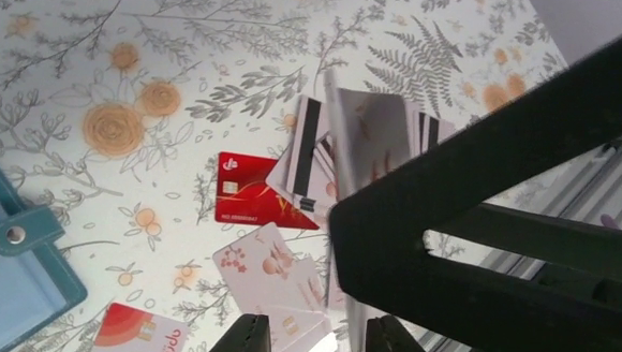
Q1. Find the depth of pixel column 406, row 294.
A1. About 69 mm.

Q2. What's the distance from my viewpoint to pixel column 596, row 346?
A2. About 56 mm.

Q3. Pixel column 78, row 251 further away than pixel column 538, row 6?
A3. Nope.

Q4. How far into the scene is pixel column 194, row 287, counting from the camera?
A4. About 323 mm.

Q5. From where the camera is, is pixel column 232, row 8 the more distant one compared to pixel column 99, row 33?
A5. Yep.

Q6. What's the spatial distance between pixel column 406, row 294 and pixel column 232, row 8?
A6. About 361 mm.

